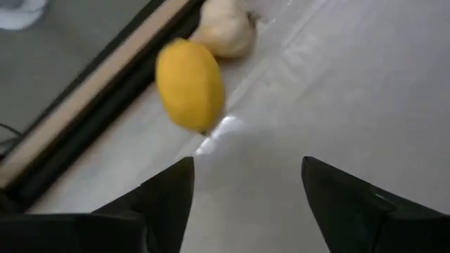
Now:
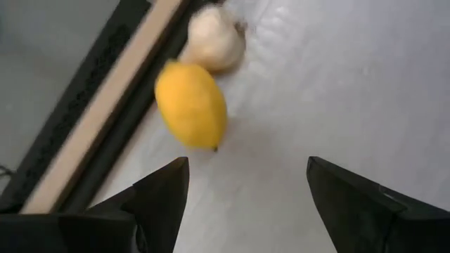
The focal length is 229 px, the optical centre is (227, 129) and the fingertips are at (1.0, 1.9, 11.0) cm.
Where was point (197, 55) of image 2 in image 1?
[206, 36]
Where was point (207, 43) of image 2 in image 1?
[216, 24]
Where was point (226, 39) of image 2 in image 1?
[236, 23]
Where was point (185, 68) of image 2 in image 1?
[189, 44]
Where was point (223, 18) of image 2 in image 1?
[236, 2]
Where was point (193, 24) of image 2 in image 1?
[206, 4]
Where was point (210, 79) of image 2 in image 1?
[214, 63]
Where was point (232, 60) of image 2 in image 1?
[239, 47]
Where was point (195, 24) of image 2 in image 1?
[207, 5]
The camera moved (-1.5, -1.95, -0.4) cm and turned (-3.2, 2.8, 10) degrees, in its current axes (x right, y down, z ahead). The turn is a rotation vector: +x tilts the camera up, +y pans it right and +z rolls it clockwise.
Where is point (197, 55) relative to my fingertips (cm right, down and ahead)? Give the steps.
Same point in image 1: (206, 36)
Lens distortion: small
Corrected for the turn = (206, 36) rotated by (3.2, -2.8, -10) degrees = (177, 26)
Parallax in y = 26 - 55 = -29 px
Pixels from centre = 26 - 129 = -103 px
Depth = (focal length * move down - pixels from centre * move ahead) / parallax = (229 * (-1.95) - (-103) * (-0.4)) / (-29) = (-446.55 - 41.2) / (-29) = -487.75 / (-29) = 16.8 cm
Right of the camera = (x - centre x) * depth / focal length = (197 - 227) * 16.8 / 229 = -2.2 cm
Down from the camera = (y - centre y) * depth / focal length = (55 - 129) * 16.8 / 229 = -5.4 cm
From the fingertips = (right, down, depth) - fingertips = (-2.2, -5.4, 16.8) - (1.0, 1.9, 11.0) = (-3.2, -7.3, 5.8) cm
Between the fingers? no
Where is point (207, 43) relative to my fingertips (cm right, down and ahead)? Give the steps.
Same point in image 1: (216, 24)
Lens distortion: small
Corrected for the turn = (216, 24) rotated by (3.2, -2.8, -10) degrees = (184, 12)
Parallax in y = 12 - 43 = -31 px
Pixels from centre = 12 - 129 = -117 px
Depth = (focal length * move down - pixels from centre * move ahead) / parallax = (229 * (-1.95) - (-117) * (-0.4)) / (-31) = (-446.55 - 46.8) / (-31) = -493.35 / (-31) = 15.9 cm
Right of the camera = (x - centre x) * depth / focal length = (207 - 227) * 15.9 / 229 = -1.4 cm
Down from the camera = (y - centre y) * depth / focal length = (43 - 129) * 15.9 / 229 = -6.0 cm
From the fingertips = (right, down, depth) - fingertips = (-1.4, -6.0, 15.9) - (1.0, 1.9, 11.0) = (-2.4, -7.9, 4.9) cm
Between the fingers? no
